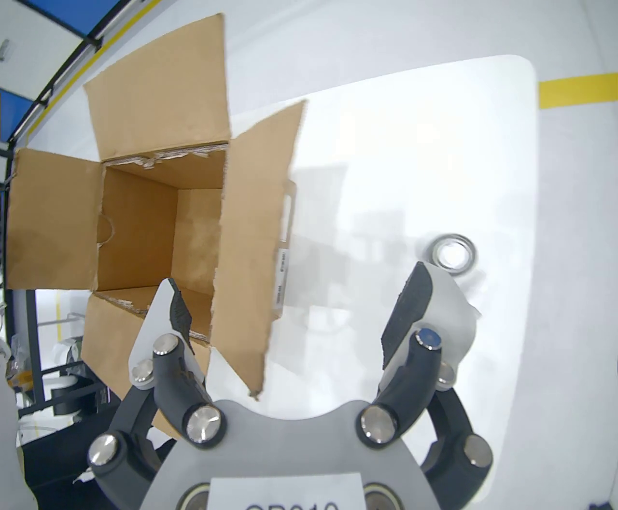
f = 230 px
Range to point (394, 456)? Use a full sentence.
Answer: In this image, the depth of point (394, 456) is roughly 0.051 m.
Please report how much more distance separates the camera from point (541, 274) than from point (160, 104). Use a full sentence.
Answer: From the camera, point (541, 274) is more distant than point (160, 104) by 0.326 m.
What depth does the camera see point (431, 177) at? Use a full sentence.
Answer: The z-distance from the camera to point (431, 177) is 0.306 m.
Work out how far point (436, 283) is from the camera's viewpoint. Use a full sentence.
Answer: Relative to the camera, point (436, 283) sits at a depth of 0.087 m.
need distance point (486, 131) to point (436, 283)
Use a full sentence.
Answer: The distance of point (486, 131) from point (436, 283) is about 0.313 m.
